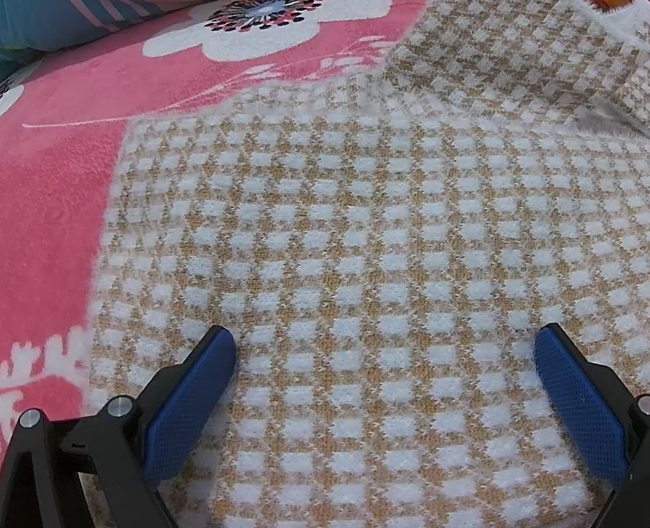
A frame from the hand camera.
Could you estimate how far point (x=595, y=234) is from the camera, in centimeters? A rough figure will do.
12 cm

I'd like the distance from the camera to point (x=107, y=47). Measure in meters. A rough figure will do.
0.33 m

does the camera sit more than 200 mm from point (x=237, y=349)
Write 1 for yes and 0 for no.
0

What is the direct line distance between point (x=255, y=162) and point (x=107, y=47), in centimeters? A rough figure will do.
35 cm

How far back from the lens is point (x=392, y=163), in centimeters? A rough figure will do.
15 cm

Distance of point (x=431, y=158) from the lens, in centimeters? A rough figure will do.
15 cm

